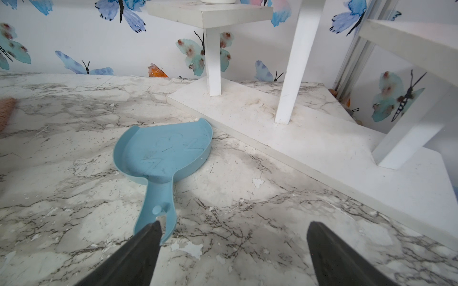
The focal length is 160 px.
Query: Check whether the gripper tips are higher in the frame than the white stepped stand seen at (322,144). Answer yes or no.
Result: No.
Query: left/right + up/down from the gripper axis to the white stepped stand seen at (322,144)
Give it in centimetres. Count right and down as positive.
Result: (14.6, 3.1)
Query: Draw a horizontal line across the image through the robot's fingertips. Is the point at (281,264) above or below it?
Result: Below.
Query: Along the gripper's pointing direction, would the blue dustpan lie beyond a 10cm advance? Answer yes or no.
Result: Yes.
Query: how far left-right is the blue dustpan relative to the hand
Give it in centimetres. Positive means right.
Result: -11.2
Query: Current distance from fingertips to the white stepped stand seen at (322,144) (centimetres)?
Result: 22.5
